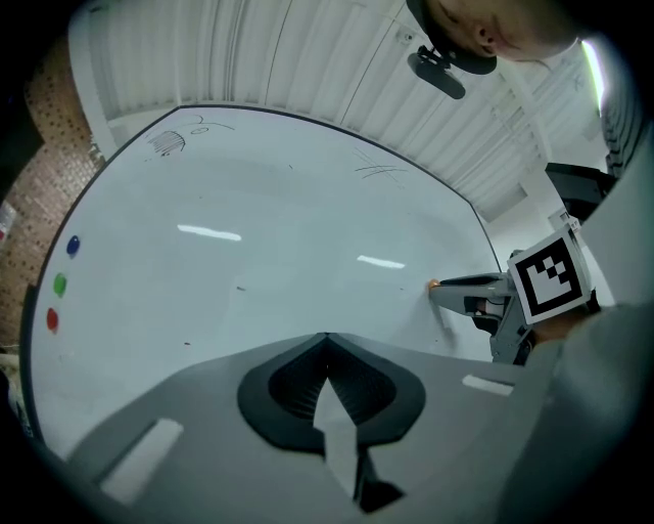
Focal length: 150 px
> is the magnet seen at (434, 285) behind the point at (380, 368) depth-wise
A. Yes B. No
A
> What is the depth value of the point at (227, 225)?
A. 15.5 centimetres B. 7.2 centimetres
A
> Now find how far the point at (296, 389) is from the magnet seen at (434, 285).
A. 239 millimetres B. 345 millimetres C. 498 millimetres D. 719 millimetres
A
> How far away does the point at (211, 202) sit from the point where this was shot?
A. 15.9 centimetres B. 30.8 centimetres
A
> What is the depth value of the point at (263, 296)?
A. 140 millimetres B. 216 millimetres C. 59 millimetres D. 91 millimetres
A
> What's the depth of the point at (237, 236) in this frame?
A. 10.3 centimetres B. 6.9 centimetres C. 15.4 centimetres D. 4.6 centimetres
C
